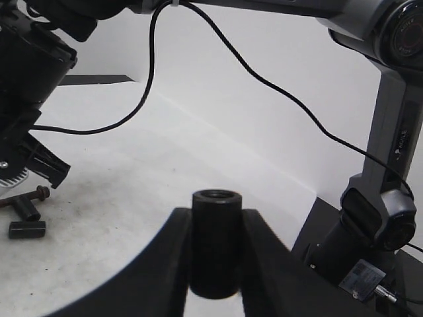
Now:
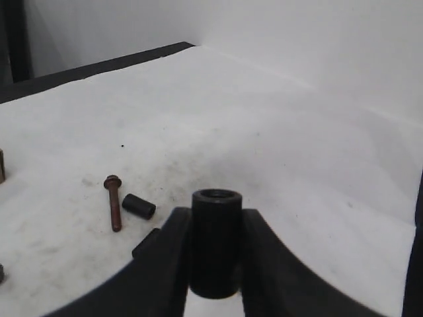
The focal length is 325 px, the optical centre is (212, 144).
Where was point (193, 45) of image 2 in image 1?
[132, 80]
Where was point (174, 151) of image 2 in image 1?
[91, 171]
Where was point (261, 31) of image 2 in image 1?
[195, 82]
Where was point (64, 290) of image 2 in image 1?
out of view
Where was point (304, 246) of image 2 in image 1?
hidden
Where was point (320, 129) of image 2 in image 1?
[228, 176]
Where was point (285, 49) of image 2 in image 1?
[212, 102]
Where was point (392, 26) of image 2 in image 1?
[296, 103]
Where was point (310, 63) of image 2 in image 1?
[231, 119]
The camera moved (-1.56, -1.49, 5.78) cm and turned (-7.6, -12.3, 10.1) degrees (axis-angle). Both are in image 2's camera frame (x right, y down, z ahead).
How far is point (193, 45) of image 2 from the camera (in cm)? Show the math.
Same point in image 1: (132, 80)
Lens distortion: small
Without the rotation = (132, 80) rotated by (7.6, 12.3, -10.1) degrees = (188, 46)
Shift in x = 188 - 193 = -5 px, too small to triangulate
Depth by eye ~ 88.2 cm
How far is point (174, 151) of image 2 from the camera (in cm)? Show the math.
Same point in image 1: (91, 171)
Lens distortion: small
Without the rotation = (91, 171) rotated by (7.6, 12.3, -10.1) degrees = (168, 141)
Shift in y = 141 - 151 = -10 px
Pixels from centre = 141 - 144 = -3 px
Depth = (focal length * move down - pixels from centre * move ahead) / shift = (325 * (-1.49) - (-3) * 5.78) / (-10) = (-484.25 - (-17.34)) / (-10) = -466.91 / (-10) = 46.7 cm
